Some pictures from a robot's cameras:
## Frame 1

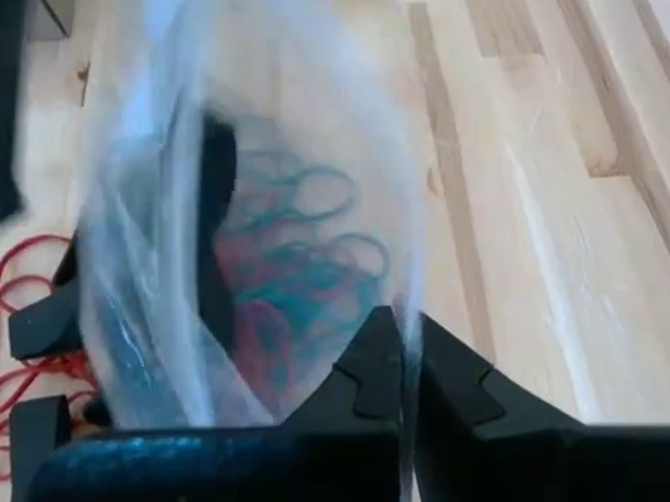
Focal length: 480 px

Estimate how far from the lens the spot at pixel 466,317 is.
approximately 9.6 inches
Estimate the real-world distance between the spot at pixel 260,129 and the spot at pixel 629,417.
approximately 10.0 inches
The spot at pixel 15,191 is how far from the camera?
approximately 4.2 inches
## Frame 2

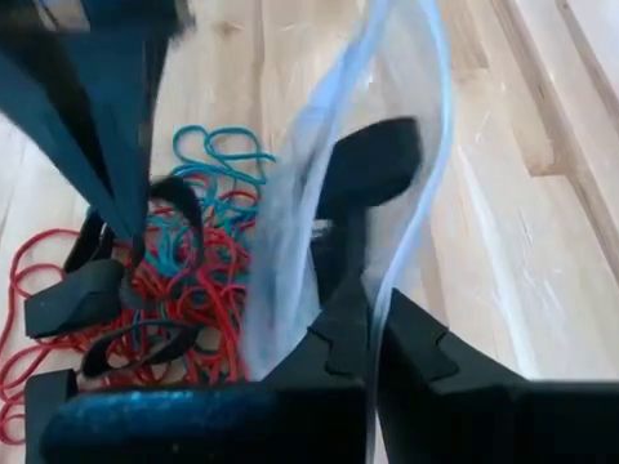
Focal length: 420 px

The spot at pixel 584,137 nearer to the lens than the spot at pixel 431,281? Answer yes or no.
no
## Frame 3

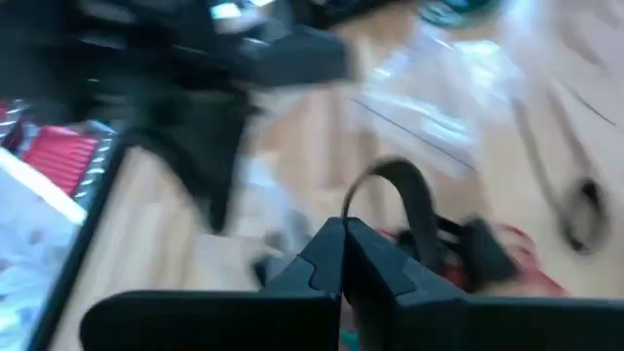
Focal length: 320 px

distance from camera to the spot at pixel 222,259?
approximately 14.6 inches
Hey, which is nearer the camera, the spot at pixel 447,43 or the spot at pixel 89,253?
the spot at pixel 447,43
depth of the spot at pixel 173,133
approximately 6.5 inches
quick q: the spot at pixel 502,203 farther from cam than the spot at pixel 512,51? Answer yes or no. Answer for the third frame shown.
no
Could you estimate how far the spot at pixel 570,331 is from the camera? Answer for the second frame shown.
approximately 9.2 inches
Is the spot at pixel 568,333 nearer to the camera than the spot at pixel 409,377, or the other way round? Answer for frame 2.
the spot at pixel 409,377
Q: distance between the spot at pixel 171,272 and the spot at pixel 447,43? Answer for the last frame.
approximately 17.8 inches
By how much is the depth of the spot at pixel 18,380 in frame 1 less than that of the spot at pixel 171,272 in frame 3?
6.0 inches
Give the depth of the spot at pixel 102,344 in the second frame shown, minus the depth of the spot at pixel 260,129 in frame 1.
-3.2 inches
